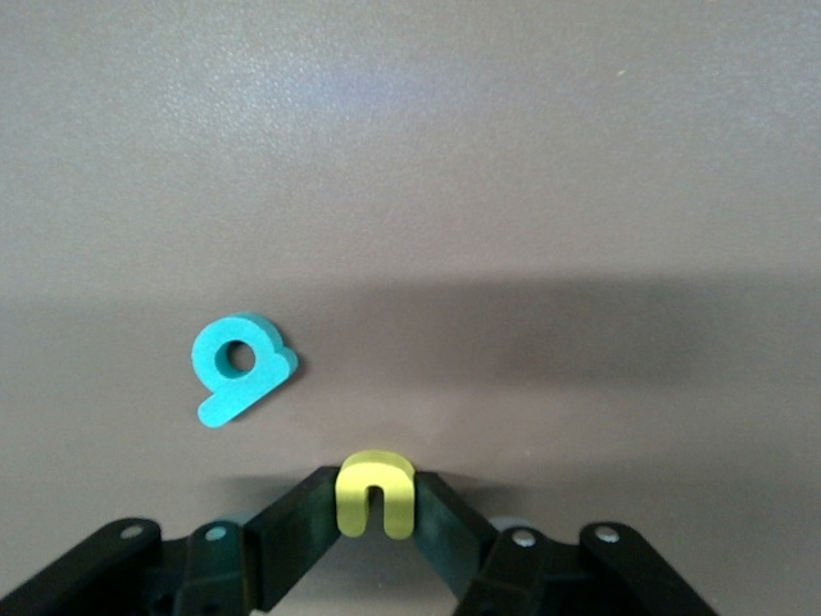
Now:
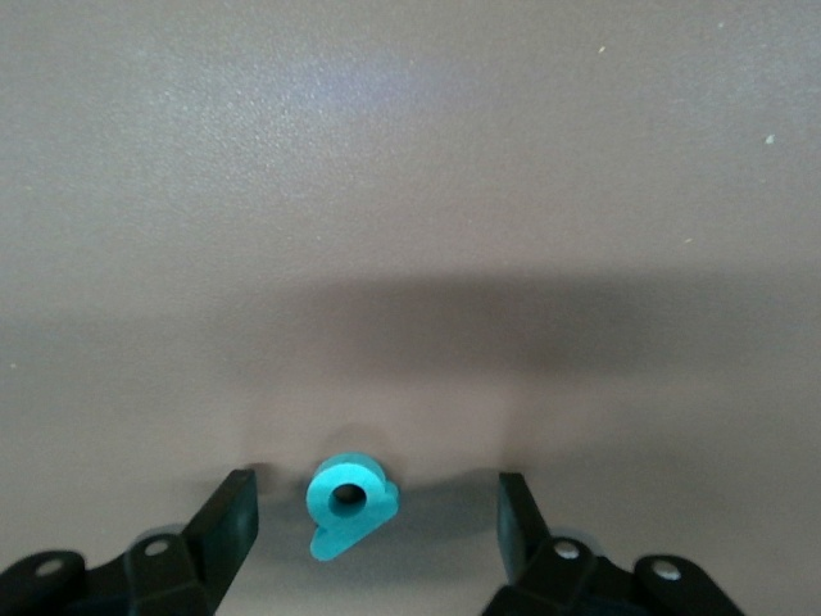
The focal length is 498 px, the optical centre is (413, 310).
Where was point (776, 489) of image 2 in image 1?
[720, 375]
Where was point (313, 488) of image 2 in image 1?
[199, 343]
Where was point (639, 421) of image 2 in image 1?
[562, 288]
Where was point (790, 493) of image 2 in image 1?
[736, 380]
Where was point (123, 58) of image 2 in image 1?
out of view
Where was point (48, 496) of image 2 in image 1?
out of view
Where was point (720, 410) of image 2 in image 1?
[655, 278]
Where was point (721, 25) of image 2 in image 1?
out of view
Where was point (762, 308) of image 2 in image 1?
[705, 157]
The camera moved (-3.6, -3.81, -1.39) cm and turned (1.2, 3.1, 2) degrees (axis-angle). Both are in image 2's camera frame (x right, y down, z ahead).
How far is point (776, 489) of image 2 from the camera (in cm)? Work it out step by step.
Same point in image 1: (720, 375)
Lens distortion: small
Corrected for the turn = (720, 375) rotated by (-1.2, -3.1, -2) degrees = (687, 373)
Shift in y = 373 - 489 = -116 px
Pixels from centre = 373 - 310 = 63 px
Depth = (focal length * move down - pixels from centre * move ahead) / shift = (498 * (-3.81) - 63 * (-1.39)) / (-116) = (-1897.38 - (-87.57)) / (-116) = -1809.81 / (-116) = 15.6 cm
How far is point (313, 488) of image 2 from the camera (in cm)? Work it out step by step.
Same point in image 1: (199, 343)
Lens distortion: small
Corrected for the turn = (199, 343) rotated by (-1.2, -3.1, -2) degrees = (167, 363)
Shift in x = 167 - 313 = -146 px
Pixels from centre = 167 - 413 = -246 px
Depth = (focal length * move right - pixels from centre * move ahead) / shift = (498 * (-3.6) - (-246) * (-1.39)) / (-146) = (-1792.8 - 341.94) / (-146) = -2134.74 / (-146) = 14.6 cm
